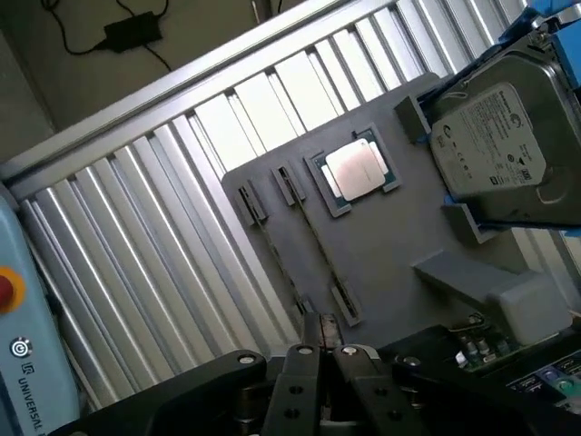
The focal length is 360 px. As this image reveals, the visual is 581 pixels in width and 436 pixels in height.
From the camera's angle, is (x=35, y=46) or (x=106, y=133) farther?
(x=35, y=46)

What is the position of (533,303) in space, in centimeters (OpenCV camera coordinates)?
(11.8, 3.9, 17.0)

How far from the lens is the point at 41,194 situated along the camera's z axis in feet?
1.055

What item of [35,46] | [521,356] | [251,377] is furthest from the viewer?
[35,46]

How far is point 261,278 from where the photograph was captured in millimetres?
319

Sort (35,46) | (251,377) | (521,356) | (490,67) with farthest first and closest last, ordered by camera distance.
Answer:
1. (35,46)
2. (521,356)
3. (490,67)
4. (251,377)

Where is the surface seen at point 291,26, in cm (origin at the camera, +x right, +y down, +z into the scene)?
(0.2, -17.1, 31.1)

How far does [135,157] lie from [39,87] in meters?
1.179

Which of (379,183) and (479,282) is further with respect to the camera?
(379,183)

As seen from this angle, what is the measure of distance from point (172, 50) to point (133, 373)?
113.0cm

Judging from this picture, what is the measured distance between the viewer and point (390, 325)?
1.016 ft

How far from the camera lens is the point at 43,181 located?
0.321 meters

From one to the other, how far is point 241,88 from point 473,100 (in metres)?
0.188

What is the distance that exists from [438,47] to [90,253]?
36.1cm

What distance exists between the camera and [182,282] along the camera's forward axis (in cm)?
32.2

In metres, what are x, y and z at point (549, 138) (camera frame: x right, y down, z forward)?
(0.129, -0.042, 0.175)

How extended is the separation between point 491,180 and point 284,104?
17.7 cm

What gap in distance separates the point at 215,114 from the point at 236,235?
0.108m

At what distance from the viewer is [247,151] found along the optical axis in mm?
315

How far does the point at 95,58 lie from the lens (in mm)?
1180

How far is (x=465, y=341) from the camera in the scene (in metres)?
0.253

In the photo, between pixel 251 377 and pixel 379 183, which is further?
pixel 379 183

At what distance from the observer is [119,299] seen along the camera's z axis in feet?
1.060
